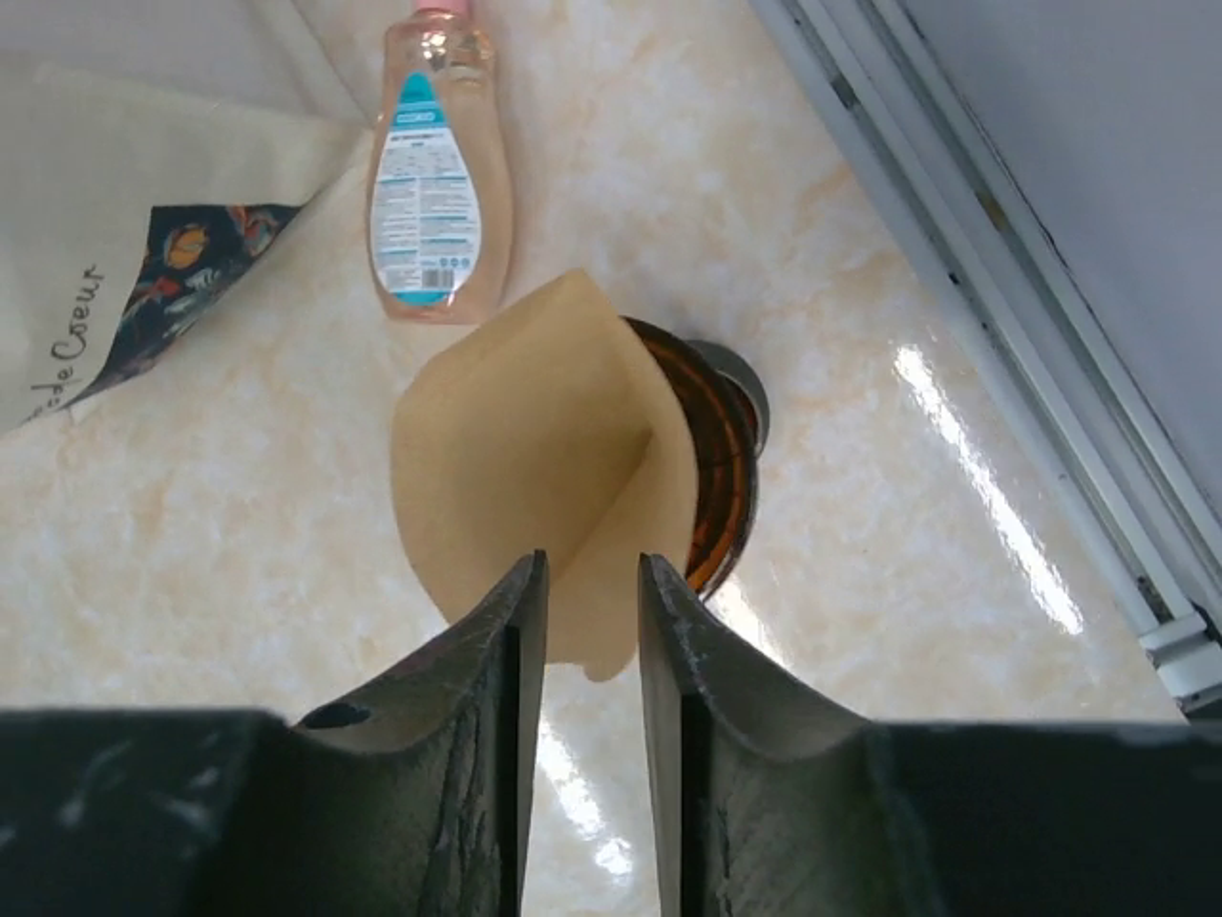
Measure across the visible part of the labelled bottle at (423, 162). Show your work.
Real size ~ 7.4 cm
Endpoints: (373, 162), (505, 162)
Size in pixels = 505 - 373 = 132 px
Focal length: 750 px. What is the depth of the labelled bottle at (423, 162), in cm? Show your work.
Depth = focal length * real size / size in pixels = 750 * 7.4 / 132 = 42.0 cm
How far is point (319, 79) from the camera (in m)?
0.457
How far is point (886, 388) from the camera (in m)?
0.411
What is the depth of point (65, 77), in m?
0.296
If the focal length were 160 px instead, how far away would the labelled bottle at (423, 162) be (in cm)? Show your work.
Depth = focal length * real size / size in pixels = 160 * 7.4 / 132 = 9.0 cm
